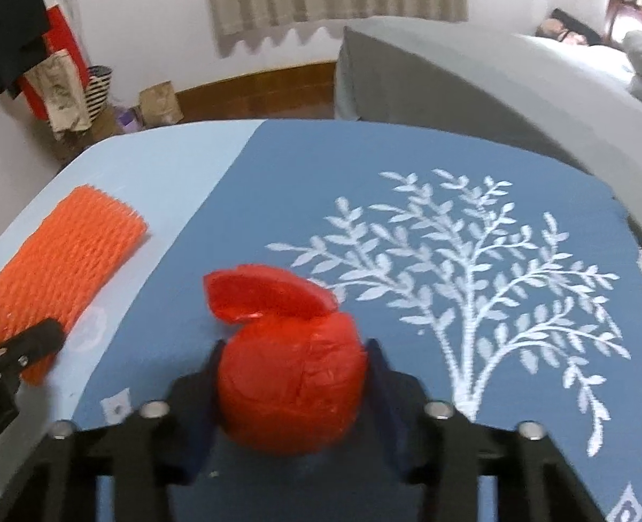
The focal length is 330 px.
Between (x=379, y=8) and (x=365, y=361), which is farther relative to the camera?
(x=379, y=8)

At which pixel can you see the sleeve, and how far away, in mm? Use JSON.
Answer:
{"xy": [66, 260], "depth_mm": 153}

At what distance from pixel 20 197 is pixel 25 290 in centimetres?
136.8

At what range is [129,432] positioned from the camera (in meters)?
0.061

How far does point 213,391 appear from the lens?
0.292 ft

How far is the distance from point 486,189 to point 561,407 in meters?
0.149

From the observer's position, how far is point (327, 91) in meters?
1.803

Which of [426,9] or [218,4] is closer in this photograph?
[218,4]

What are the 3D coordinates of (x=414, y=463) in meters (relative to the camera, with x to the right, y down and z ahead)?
(0.022, 0.046, 0.063)

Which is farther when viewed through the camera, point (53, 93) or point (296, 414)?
point (53, 93)

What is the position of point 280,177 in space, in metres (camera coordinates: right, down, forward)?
(-0.028, -0.059, 0.224)

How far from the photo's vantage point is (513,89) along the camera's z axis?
0.518 meters

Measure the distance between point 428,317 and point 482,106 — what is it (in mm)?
623

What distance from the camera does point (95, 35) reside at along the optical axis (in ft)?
3.929

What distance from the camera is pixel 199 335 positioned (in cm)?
14.5

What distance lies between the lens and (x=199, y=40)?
146.0 centimetres

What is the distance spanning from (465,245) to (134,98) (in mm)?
2110

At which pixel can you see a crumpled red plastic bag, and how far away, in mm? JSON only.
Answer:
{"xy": [292, 383], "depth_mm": 92}

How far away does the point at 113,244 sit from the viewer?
17.4 cm
